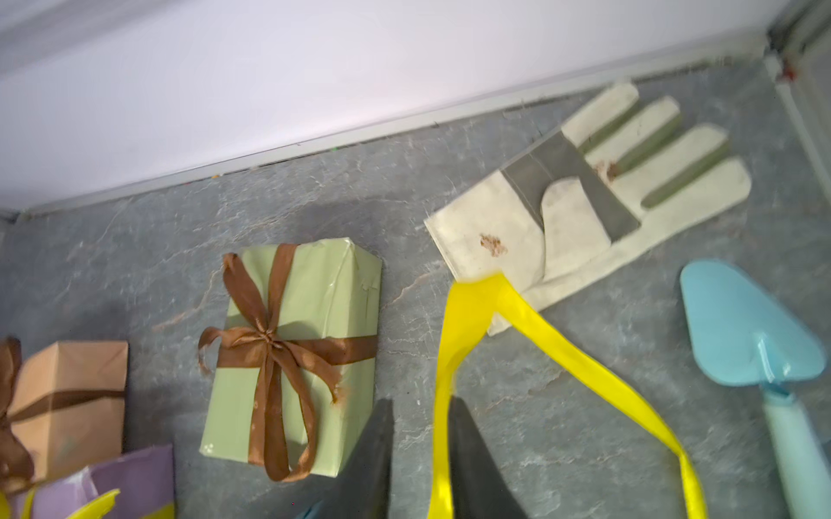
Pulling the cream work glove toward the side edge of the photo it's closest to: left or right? right
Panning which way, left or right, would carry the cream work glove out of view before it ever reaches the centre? left
